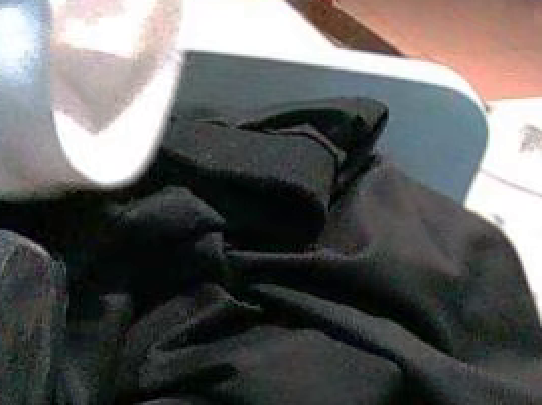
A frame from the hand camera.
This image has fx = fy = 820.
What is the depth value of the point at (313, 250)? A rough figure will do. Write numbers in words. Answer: Two hundred ninety-one millimetres
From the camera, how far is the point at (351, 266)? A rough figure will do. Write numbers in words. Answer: Two hundred eighty-six millimetres
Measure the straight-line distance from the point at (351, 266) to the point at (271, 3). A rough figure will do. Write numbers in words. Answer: Eight hundred eighty-six millimetres
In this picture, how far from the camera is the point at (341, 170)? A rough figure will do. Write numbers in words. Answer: Three hundred thirty-three millimetres
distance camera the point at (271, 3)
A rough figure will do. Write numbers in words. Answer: One thousand one hundred twenty-three millimetres
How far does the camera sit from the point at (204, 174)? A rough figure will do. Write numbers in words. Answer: Two hundred eighty-nine millimetres
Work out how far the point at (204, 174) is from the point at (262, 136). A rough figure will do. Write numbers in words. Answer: Thirty-five millimetres
